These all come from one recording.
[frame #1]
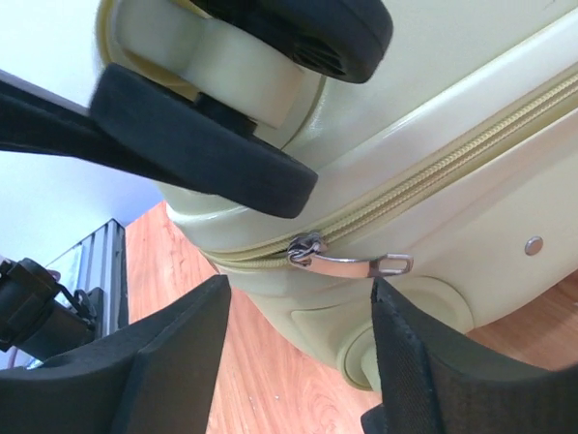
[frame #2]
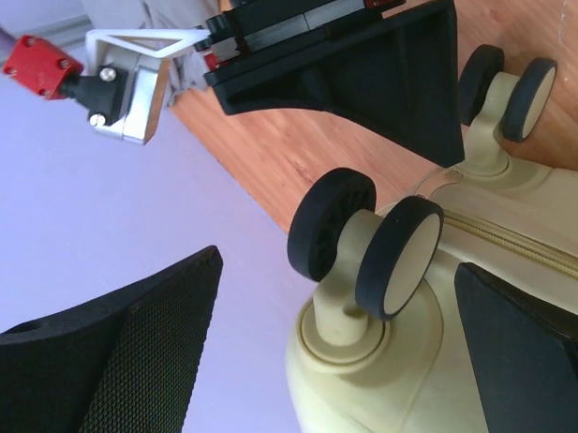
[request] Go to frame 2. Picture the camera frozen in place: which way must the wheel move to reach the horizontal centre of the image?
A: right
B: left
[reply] B
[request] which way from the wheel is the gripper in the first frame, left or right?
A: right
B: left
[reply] A
